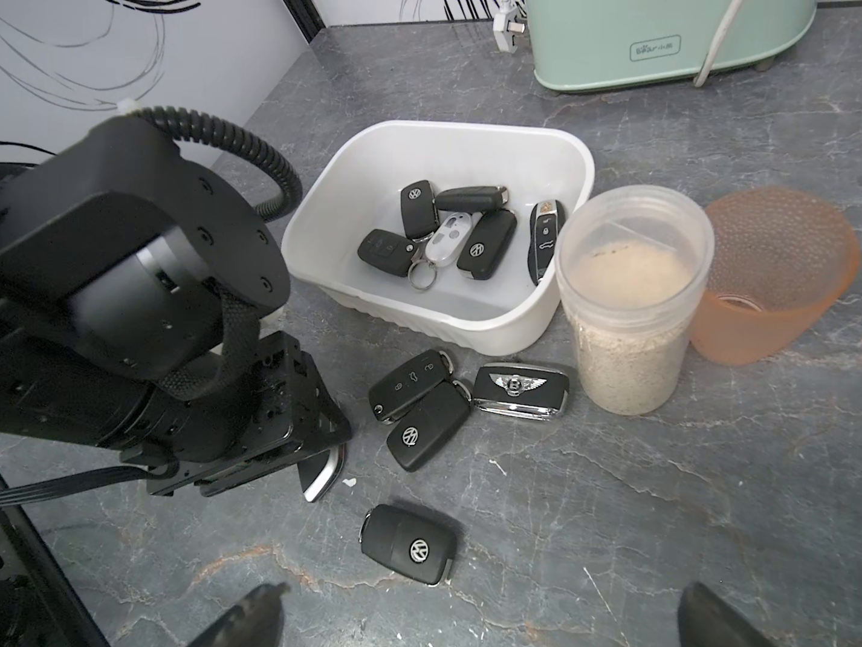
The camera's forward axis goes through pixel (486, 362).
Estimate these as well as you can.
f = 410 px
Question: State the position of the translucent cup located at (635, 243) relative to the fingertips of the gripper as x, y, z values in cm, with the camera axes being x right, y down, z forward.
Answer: (6.6, -9.8, 8.0)

